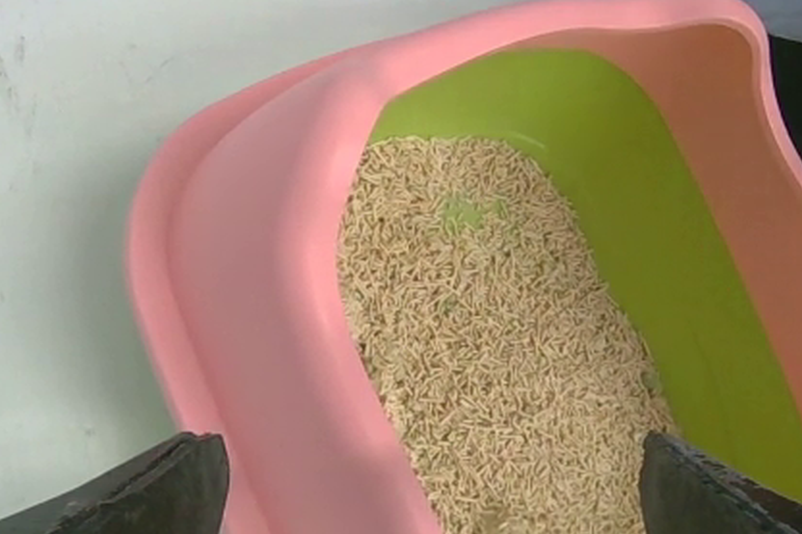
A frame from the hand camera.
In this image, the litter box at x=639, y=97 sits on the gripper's right.
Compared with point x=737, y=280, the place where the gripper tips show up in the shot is lower.
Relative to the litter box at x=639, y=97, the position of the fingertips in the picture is lower.
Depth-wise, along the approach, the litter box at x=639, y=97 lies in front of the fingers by 0.237 metres.
